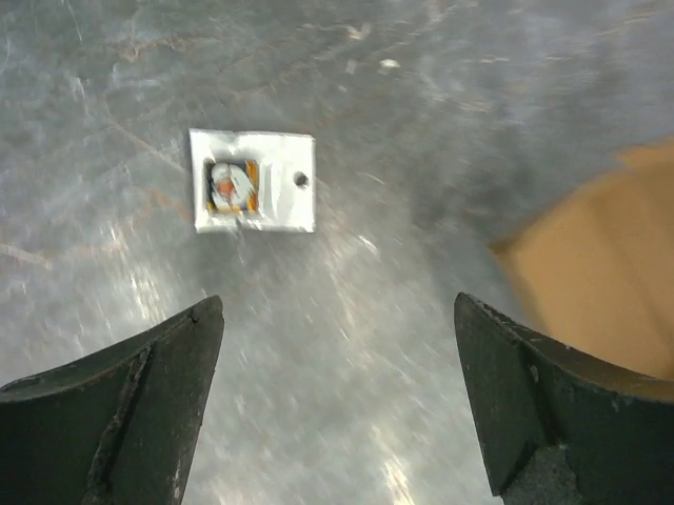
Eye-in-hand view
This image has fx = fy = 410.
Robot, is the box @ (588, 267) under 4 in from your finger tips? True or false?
false
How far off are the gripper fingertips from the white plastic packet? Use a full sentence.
Measured from the fingertips, the white plastic packet is 4.0 in away.
